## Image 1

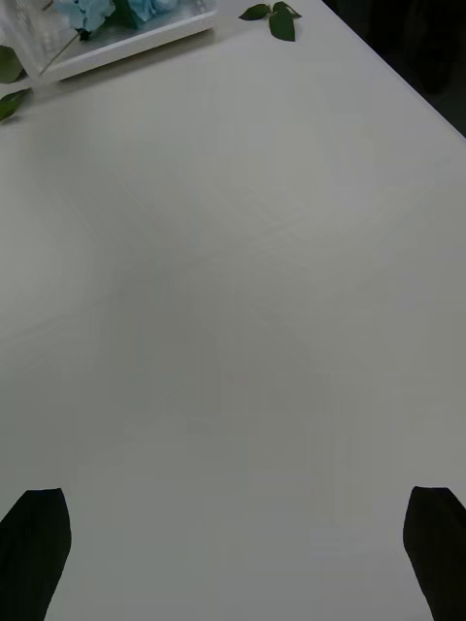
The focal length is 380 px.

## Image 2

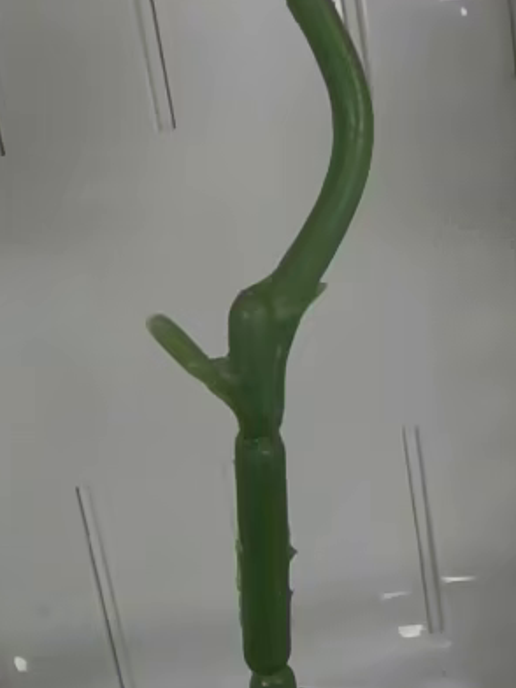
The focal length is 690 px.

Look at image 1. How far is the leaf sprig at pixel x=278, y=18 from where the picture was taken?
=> The camera's distance to the leaf sprig at pixel x=278, y=18 comes out to 66cm.
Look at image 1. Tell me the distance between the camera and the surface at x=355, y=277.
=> The camera's distance to the surface at x=355, y=277 comes out to 44cm.
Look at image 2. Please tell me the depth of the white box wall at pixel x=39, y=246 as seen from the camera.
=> The range from the camera to the white box wall at pixel x=39, y=246 is 22cm.
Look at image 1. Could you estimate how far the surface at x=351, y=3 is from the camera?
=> The camera's distance to the surface at x=351, y=3 comes out to 194cm.
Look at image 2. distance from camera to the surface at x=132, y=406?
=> The estimated depth of the surface at x=132, y=406 from the camera is 23cm.
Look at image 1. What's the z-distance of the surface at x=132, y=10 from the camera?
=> The estimated depth of the surface at x=132, y=10 from the camera is 69cm.
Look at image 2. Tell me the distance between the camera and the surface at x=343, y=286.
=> The camera is separated from the surface at x=343, y=286 by 23cm.
